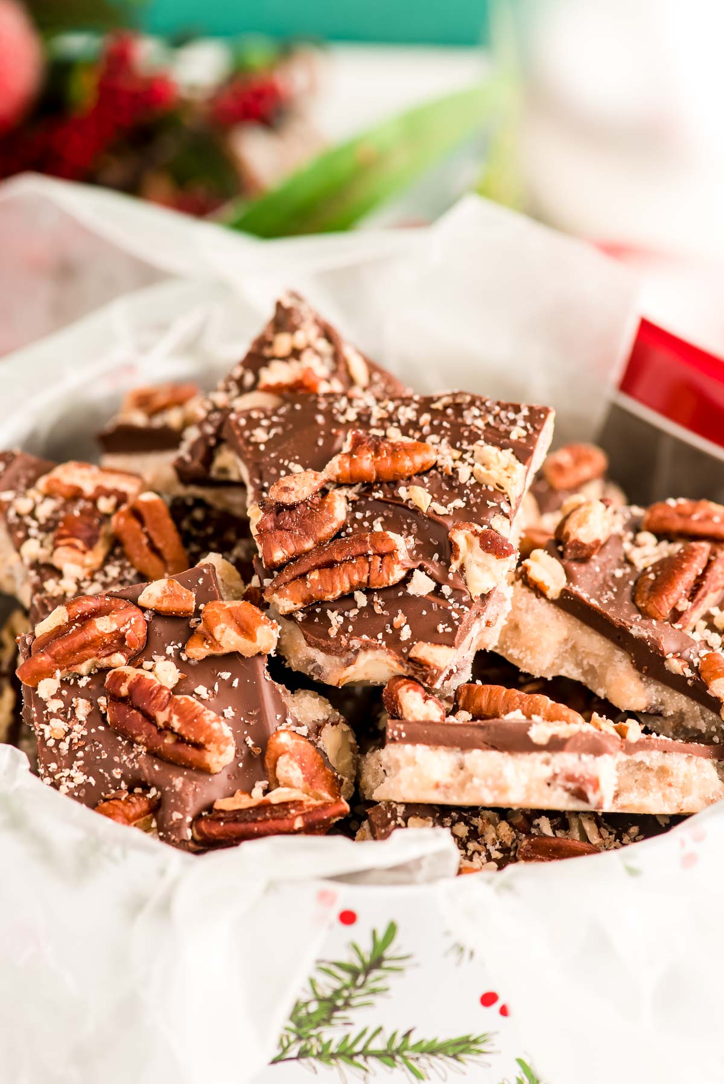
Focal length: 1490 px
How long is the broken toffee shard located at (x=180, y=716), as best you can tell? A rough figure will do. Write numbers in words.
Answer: seven centimetres
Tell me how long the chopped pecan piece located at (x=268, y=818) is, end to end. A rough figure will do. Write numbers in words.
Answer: three centimetres
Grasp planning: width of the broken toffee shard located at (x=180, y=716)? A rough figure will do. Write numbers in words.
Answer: five centimetres
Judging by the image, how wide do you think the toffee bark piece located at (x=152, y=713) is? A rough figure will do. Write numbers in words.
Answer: five centimetres
